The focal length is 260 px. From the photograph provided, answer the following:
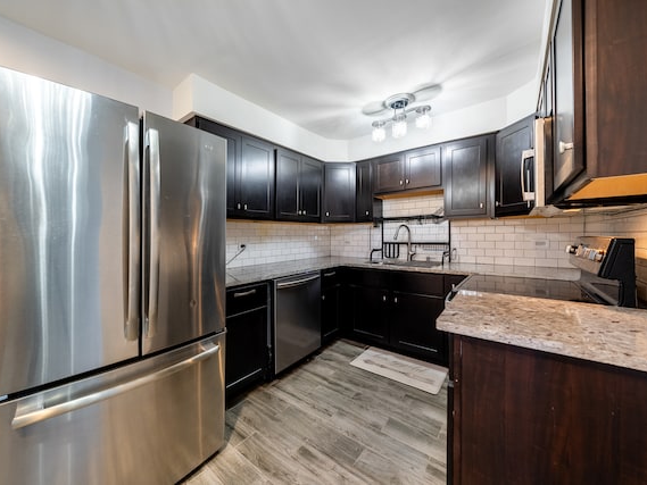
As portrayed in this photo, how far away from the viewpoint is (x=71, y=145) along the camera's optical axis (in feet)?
3.28

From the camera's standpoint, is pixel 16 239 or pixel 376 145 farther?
pixel 376 145

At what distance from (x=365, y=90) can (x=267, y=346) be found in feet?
7.78

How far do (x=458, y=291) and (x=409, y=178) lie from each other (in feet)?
5.73

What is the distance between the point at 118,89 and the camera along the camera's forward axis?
1.90 meters

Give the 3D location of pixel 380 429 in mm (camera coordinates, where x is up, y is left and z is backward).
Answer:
(-1243, -373, -1748)

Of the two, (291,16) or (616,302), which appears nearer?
(616,302)

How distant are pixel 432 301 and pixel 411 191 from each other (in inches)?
48.6

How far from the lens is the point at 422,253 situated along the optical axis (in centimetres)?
315

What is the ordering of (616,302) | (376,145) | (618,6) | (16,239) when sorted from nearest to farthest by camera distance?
(618,6) < (16,239) < (616,302) < (376,145)

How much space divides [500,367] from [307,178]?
260 centimetres

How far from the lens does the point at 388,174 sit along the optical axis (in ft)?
10.2

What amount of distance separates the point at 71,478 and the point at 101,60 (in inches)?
96.3

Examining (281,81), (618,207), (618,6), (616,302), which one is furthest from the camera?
(281,81)

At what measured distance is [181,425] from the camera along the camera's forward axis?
1.33m

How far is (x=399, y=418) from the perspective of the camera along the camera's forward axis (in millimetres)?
1854

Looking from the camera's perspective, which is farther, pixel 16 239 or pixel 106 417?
pixel 106 417

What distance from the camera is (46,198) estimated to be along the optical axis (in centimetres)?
95

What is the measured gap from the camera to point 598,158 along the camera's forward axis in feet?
2.29

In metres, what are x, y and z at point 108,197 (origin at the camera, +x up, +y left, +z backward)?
(0.19, 0.91, -1.09)

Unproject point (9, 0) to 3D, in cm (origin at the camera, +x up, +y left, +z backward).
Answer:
(129, 168, -135)

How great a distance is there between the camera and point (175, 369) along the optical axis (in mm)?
1284

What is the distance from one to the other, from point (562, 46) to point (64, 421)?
236cm
